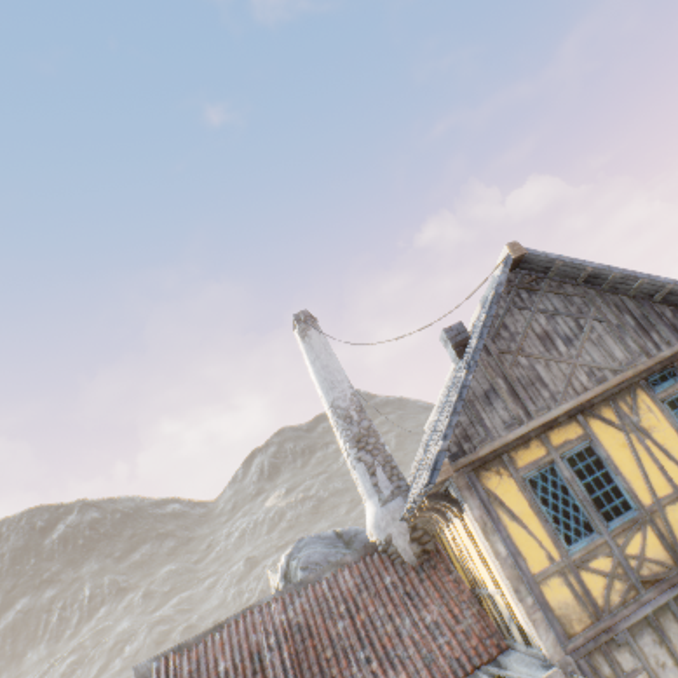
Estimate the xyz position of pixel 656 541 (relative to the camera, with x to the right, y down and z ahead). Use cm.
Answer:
(514, 319, 926)

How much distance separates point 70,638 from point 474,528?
90246mm

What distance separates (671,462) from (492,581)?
3698 mm

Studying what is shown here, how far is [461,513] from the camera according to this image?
9883mm

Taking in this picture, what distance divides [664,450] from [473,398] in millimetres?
3394

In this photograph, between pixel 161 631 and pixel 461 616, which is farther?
pixel 161 631

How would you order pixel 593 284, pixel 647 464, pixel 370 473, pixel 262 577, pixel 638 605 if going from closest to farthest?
pixel 638 605 → pixel 647 464 → pixel 593 284 → pixel 370 473 → pixel 262 577

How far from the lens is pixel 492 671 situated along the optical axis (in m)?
10.5

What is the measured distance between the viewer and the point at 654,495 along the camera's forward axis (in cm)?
949

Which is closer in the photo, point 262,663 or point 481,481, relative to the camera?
point 481,481

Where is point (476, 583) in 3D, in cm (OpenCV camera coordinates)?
(274, 468, 1149)

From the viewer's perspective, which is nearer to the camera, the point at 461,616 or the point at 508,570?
the point at 508,570

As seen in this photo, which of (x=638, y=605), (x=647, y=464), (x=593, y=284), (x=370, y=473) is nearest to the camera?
(x=638, y=605)

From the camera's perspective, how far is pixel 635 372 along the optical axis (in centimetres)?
1001

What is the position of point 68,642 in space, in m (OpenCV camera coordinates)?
(-36.02, 39.99, 81.89)

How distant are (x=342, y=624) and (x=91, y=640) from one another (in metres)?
77.8

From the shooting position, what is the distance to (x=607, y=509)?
31.0ft

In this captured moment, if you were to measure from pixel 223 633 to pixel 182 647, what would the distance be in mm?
957

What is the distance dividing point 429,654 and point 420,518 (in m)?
2.41

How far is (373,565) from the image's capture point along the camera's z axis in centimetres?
1375

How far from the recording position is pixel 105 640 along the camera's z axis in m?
73.4

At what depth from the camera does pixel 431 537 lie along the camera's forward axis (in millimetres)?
13715

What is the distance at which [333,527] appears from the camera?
82.6 metres
